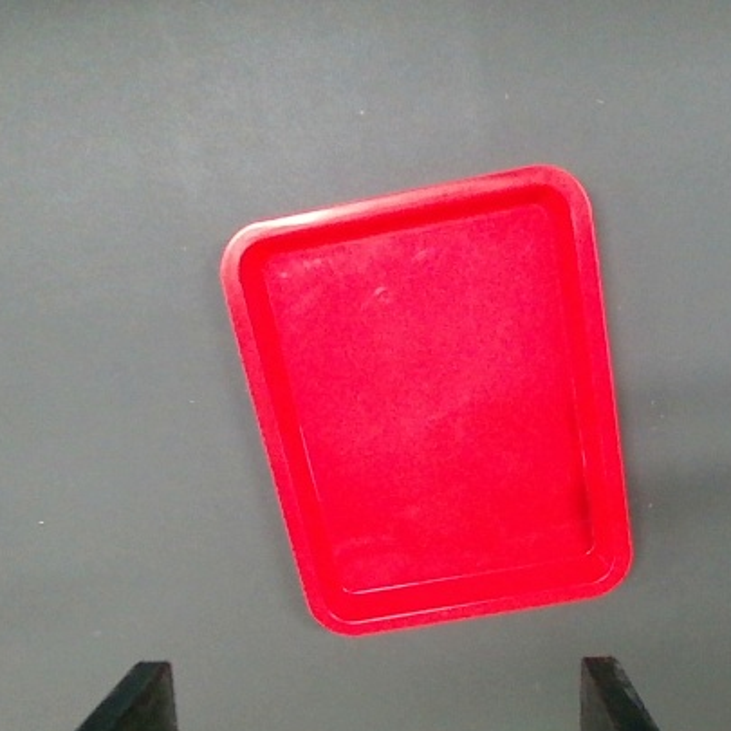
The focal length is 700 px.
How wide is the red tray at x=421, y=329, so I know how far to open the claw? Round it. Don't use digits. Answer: Twenty-six centimetres.
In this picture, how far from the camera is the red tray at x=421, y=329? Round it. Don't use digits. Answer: Fifty-three centimetres.
